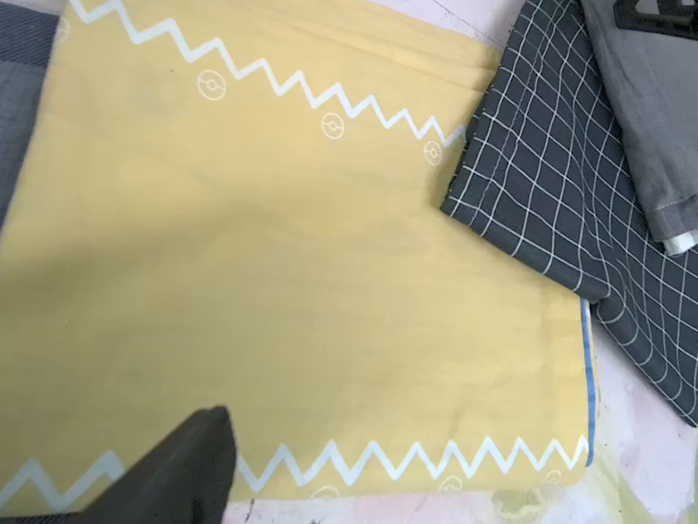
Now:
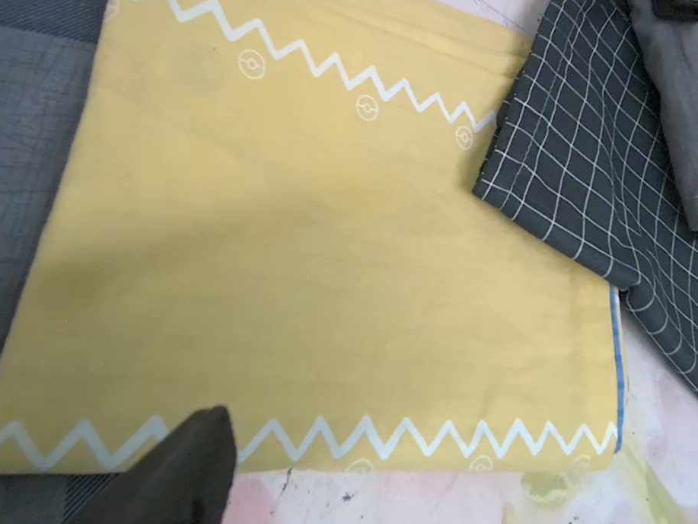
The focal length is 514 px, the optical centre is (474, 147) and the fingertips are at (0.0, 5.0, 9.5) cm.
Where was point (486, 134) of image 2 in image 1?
[455, 149]
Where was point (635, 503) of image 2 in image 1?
[607, 515]
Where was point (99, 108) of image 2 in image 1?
[48, 135]
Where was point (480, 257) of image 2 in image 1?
[449, 273]
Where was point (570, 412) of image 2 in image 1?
[541, 427]
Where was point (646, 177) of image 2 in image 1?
[618, 187]
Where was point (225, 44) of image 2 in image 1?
[183, 65]
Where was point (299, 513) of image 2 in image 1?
out of view
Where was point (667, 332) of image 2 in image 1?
[638, 343]
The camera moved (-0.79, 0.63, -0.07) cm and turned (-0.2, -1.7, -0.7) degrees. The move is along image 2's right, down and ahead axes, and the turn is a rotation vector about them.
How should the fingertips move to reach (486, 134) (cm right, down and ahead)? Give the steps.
Match in image 1: (455, 149)
Lens distortion: small
With the camera's turn undone = (455, 149) rotated by (0.2, 1.7, 0.7) degrees = (470, 147)
Shift in x = 470 - 486 = -16 px
Pixels from centre = 470 - 474 = -4 px
Depth = (focal length * move right - pixels from centre * move ahead) / shift = (514 * (-0.79) - (-4) * (-0.07)) / (-16) = (-406.06 - 0.28) / (-16) = -406.34 / (-16) = 25.4 cm
Right of the camera = (x - centre x) * depth / focal length = (486 - 474) * 25.4 / 514 = 0.6 cm
Down from the camera = (y - centre y) * depth / focal length = (134 - 147) * 25.4 / 514 = -0.6 cm
Offset = (right, down, depth) - fingertips = (0.6, -0.6, 25.4) - (0.0, 5.0, 9.5) = (0.6, -5.6, 15.9) cm
Would the fingertips close on that exact spot? no
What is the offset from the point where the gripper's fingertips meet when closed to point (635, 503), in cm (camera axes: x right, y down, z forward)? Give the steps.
Match in image 1: (607, 515)
Lens distortion: small
With the camera's turn undone = (607, 515) rotated by (0.2, 1.7, 0.7) degrees = (619, 517)
Shift in x = 619 - 635 = -16 px
Pixels from centre = 619 - 474 = 145 px
Depth = (focal length * move right - pixels from centre * move ahead) / shift = (514 * (-0.79) - 145 * (-0.07)) / (-16) = (-406.06 - (-10.15)) / (-16) = -395.91 / (-16) = 24.7 cm
Right of the camera ~ 7.8 cm
Down from the camera ~ 16.0 cm
Offset = (right, down, depth) - fingertips = (7.8, 16.0, 24.7) - (0.0, 5.0, 9.5) = (7.8, 11.0, 15.2) cm
Would the fingertips close on that exact spot? no
